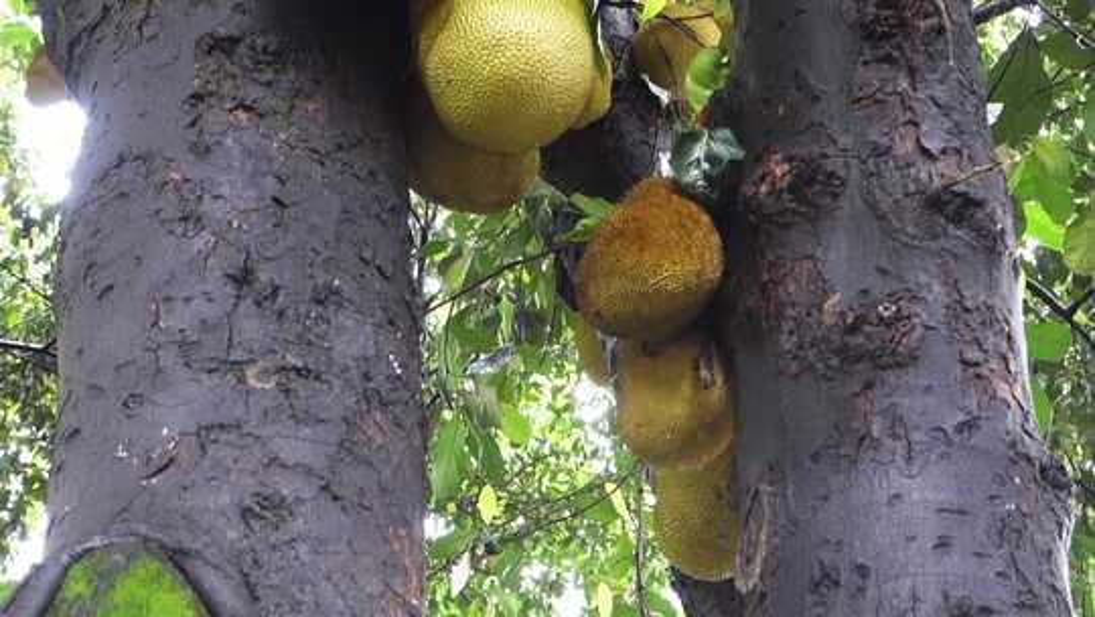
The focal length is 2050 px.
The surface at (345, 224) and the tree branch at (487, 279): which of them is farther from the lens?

The tree branch at (487, 279)

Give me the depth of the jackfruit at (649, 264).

344 centimetres

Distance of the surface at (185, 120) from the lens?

304 centimetres

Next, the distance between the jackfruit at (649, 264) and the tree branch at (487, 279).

89 centimetres

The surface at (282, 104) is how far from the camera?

308 centimetres

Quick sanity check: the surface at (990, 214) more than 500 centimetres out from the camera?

No

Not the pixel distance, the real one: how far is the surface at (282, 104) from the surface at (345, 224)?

21 centimetres

